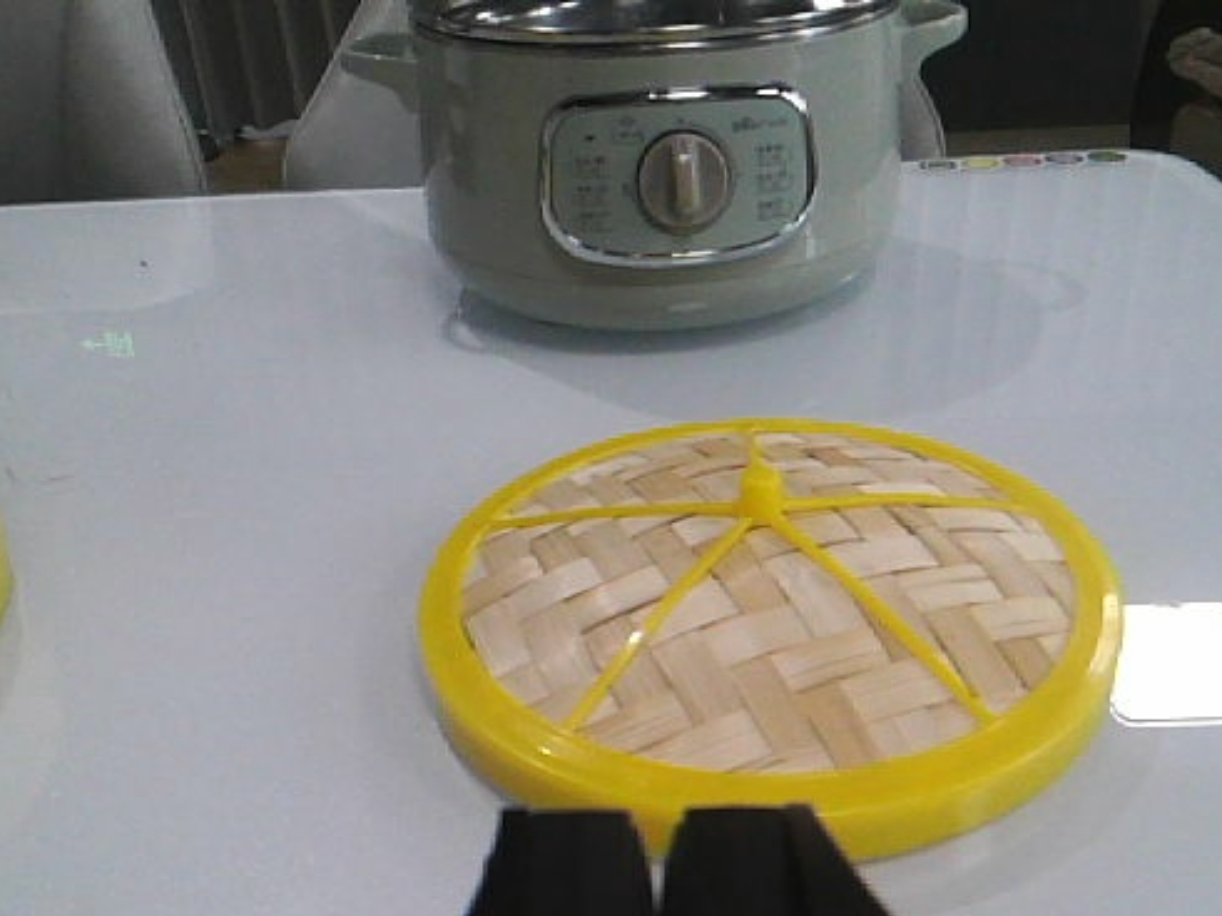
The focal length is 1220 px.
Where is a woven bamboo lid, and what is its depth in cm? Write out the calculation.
Location: (859, 623)
Opposite edges: (421, 623), (1115, 649)
Apparent size = sqrt((1115 - 421)^2 + (649 - 623)^2) = 694 px
Real size ≈ 20.7 cm
Depth = focal length * real size / apparent size = 1220 * 20.7 / 694 = 36.4 cm
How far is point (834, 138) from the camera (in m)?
0.556
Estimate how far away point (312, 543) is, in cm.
46.3
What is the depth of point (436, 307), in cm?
65.5
